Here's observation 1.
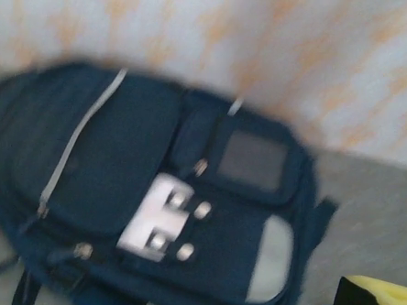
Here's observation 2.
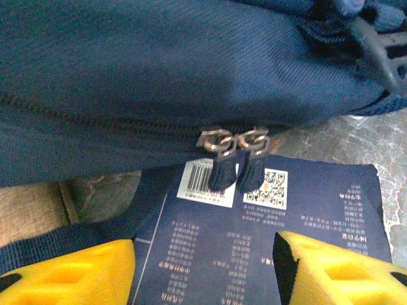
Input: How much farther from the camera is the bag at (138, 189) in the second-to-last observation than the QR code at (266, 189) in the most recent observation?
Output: 29.0 centimetres
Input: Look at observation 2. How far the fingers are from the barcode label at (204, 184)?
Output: 6.3 centimetres
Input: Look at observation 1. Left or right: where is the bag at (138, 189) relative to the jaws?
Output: Left
